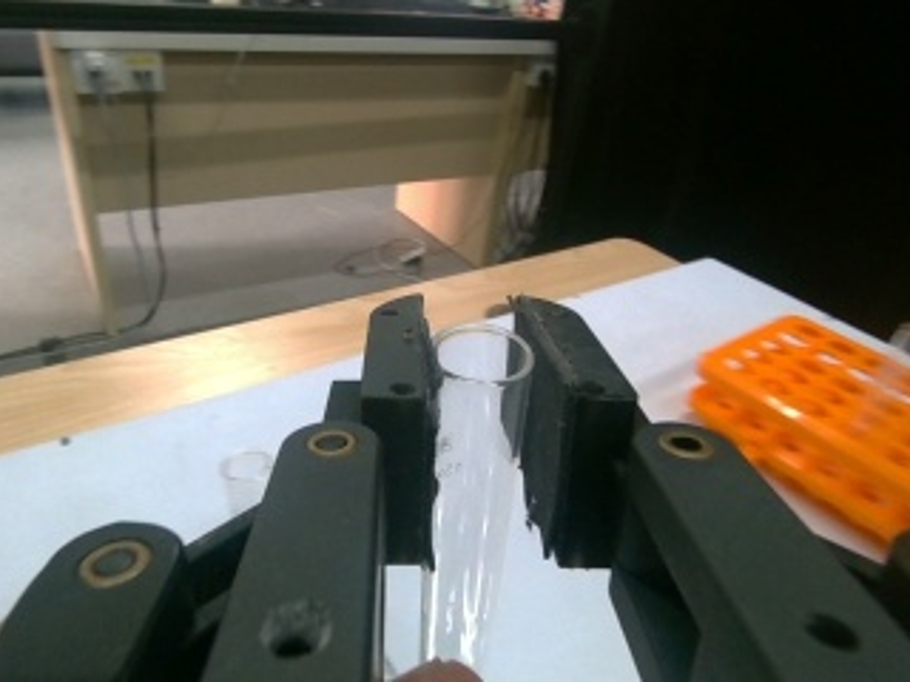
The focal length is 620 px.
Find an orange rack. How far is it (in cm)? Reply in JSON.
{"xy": [885, 444], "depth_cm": 32.3}
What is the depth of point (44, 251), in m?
1.925
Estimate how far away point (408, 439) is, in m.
0.081
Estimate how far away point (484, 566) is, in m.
0.097
